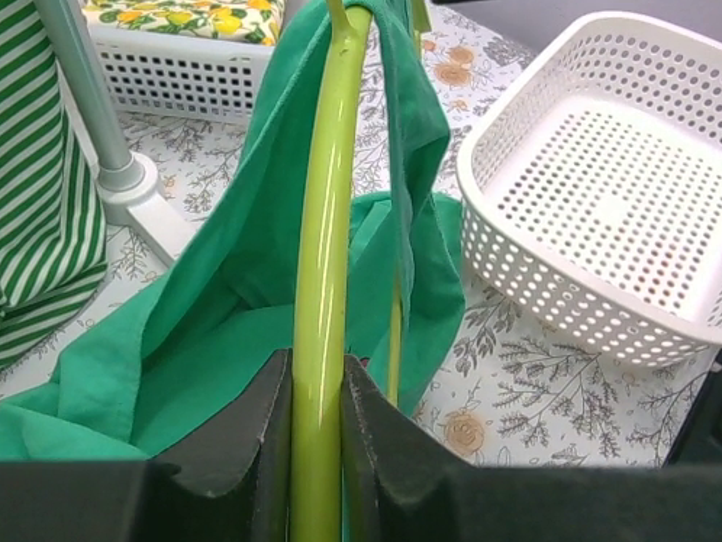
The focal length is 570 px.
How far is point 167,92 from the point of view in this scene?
1.591 feet

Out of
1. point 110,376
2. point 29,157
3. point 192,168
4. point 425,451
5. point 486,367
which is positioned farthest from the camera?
point 192,168

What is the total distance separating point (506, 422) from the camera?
0.390 m

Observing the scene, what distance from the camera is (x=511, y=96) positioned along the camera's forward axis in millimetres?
465

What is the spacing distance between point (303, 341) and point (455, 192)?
1.360ft

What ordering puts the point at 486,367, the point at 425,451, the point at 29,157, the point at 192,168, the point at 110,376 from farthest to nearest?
the point at 192,168, the point at 486,367, the point at 29,157, the point at 110,376, the point at 425,451

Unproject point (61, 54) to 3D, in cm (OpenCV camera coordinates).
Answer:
(-18.2, -13.2, 33.7)

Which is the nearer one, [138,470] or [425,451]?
[138,470]

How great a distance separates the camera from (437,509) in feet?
0.128

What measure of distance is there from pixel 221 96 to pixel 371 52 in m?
0.215

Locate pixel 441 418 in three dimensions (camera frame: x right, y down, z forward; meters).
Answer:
(0.054, 0.100, 0.385)

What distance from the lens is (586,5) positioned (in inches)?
26.26

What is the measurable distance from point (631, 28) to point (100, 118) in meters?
0.495

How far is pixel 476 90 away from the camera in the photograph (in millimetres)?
617

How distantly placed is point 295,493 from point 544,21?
722 millimetres

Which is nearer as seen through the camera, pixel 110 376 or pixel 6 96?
pixel 110 376

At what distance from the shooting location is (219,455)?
7.9cm

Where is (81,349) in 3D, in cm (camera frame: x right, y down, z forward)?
(-14.7, 4.2, 28.7)

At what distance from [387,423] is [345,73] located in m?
0.103

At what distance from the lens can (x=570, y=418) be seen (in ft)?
1.310

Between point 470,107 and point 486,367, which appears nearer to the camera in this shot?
point 486,367

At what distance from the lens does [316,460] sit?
0.112 meters

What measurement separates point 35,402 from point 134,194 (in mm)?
193
